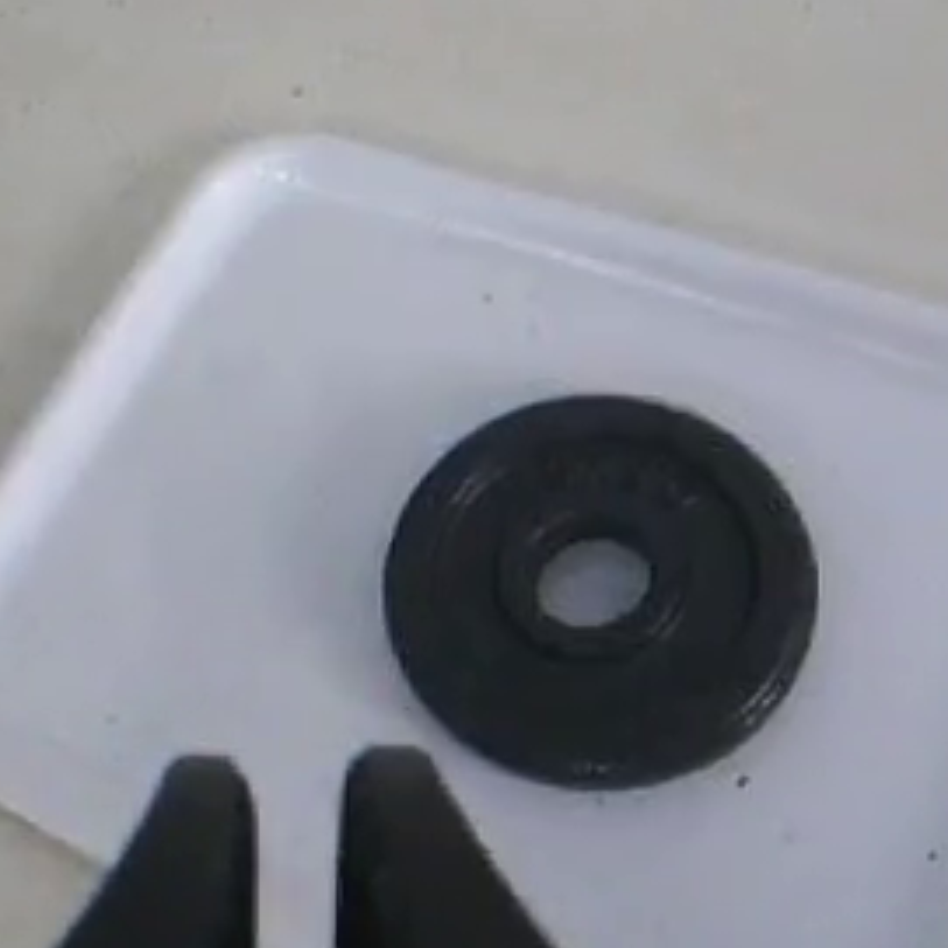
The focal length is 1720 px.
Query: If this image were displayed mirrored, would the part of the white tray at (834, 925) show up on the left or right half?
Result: left
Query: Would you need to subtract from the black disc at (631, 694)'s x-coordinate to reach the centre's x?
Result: yes
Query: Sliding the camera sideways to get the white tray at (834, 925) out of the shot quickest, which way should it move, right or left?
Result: left
